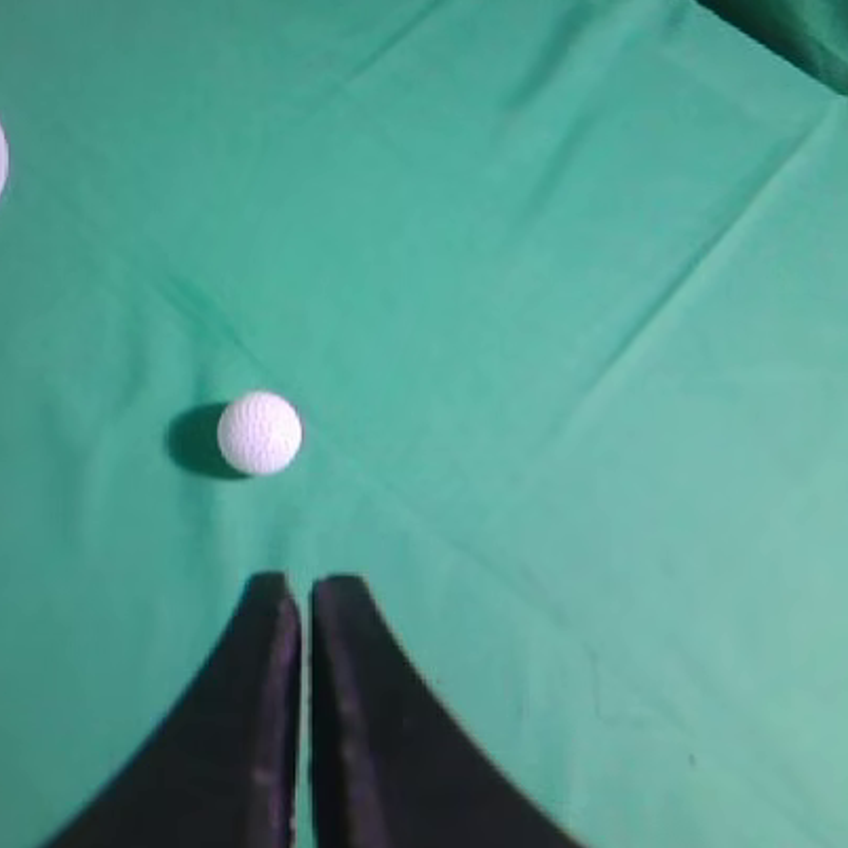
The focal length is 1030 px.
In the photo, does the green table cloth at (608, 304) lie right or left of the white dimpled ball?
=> right
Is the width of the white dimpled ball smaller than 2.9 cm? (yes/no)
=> No.
